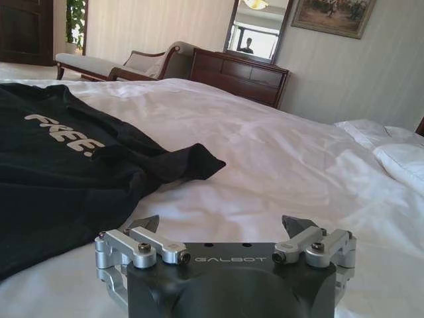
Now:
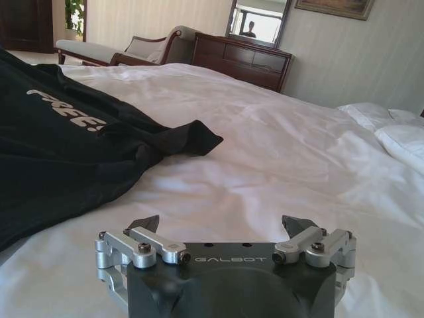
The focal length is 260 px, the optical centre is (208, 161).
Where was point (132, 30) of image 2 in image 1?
[131, 45]
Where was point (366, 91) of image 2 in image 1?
[361, 107]
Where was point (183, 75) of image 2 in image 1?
[180, 91]
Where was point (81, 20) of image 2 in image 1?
[82, 34]
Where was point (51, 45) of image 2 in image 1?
[50, 58]
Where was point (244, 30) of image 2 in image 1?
[241, 46]
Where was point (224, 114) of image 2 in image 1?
[222, 132]
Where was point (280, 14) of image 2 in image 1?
[277, 32]
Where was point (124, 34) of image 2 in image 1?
[124, 49]
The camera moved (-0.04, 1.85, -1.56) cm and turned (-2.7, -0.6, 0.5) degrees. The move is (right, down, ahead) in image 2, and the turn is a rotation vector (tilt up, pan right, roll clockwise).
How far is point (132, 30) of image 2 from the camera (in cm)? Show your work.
In image 1: (131, 45)
Lens distortion: small
Corrected for the turn = (131, 45) rotated by (2.7, 0.6, -0.5) degrees = (131, 31)
Parallax in x = 131 − 132 = -1 px, too small to triangulate
Depth ≈ 388.4 cm
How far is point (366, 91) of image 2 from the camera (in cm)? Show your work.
In image 1: (361, 107)
Lens distortion: small
Corrected for the turn = (361, 107) rotated by (2.7, 0.6, -0.5) degrees = (366, 92)
Parallax in y = 92 − 91 = 1 px, too small to triangulate
Depth ≈ 305.4 cm
